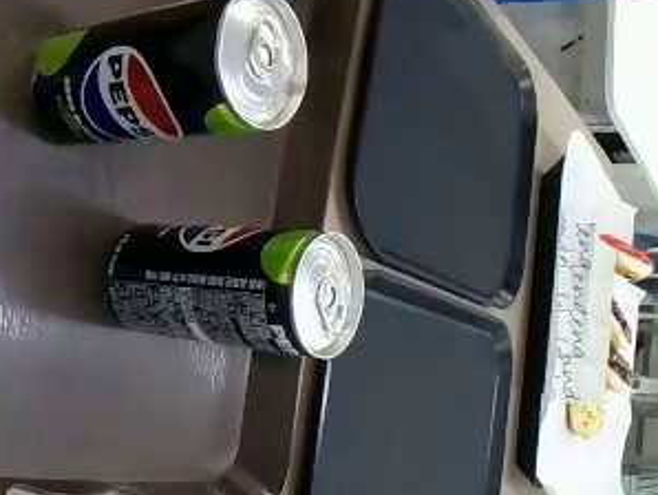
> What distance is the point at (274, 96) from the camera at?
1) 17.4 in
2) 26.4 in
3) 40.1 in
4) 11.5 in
4
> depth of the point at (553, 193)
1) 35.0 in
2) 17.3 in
1
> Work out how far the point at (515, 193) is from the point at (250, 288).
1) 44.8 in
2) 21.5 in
2
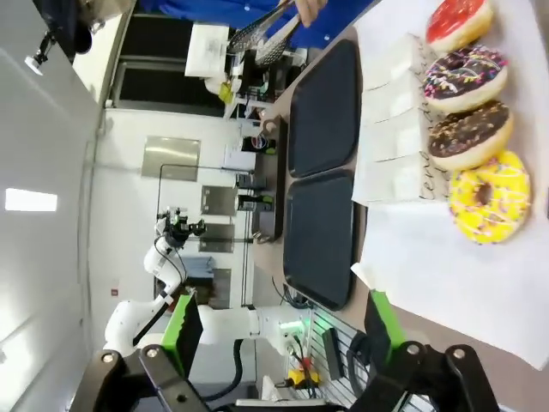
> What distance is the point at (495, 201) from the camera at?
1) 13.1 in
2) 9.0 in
2
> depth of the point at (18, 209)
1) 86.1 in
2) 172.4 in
1
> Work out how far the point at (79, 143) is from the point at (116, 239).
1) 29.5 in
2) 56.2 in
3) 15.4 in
2
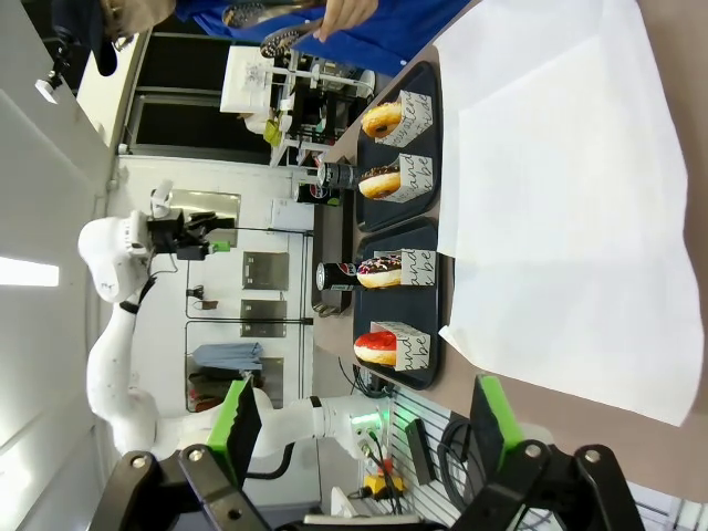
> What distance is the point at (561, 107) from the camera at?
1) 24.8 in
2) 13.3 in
2
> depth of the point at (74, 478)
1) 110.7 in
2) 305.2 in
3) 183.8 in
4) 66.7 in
1
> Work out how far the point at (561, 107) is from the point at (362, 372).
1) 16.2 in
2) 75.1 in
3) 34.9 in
3
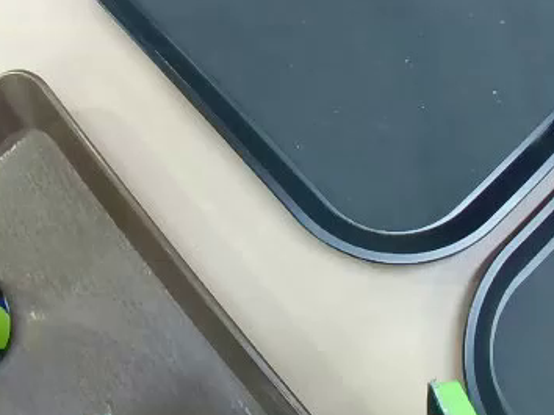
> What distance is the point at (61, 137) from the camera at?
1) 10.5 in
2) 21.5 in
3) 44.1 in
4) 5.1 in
1
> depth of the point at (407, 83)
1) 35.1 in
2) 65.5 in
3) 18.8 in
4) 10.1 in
4
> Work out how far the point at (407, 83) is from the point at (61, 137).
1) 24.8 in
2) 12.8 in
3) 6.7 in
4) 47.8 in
3
